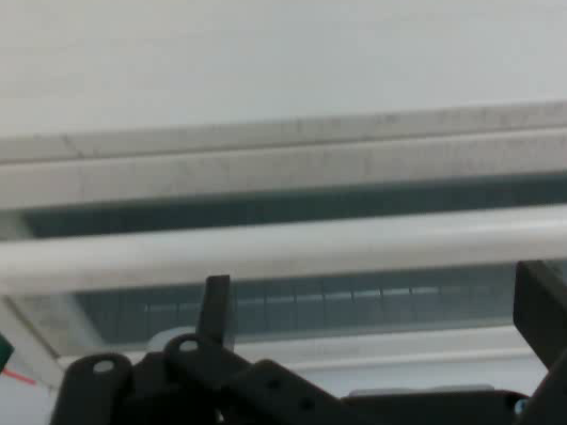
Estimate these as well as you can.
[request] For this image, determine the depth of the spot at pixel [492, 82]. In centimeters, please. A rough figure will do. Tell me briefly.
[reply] It's 26 cm away.
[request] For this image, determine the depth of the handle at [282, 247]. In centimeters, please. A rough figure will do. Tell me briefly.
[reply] It's 25 cm away.
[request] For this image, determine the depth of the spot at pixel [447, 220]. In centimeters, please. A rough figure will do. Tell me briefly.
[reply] It's 25 cm away.
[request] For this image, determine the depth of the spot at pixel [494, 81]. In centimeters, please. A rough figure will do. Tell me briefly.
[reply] It's 26 cm away.
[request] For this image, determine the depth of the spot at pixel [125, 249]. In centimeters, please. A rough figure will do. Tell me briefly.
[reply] It's 25 cm away.
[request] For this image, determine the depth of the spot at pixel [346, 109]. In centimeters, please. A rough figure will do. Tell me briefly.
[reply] It's 25 cm away.
